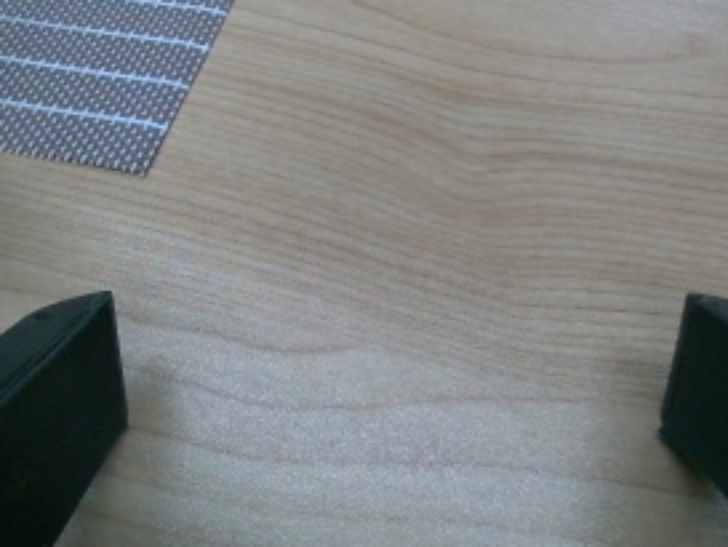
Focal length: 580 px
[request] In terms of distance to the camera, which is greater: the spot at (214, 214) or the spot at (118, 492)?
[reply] The spot at (214, 214)
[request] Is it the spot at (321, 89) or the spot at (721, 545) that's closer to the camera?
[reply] The spot at (721, 545)
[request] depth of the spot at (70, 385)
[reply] 0.068 m
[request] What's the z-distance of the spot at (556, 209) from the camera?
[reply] 0.118 m
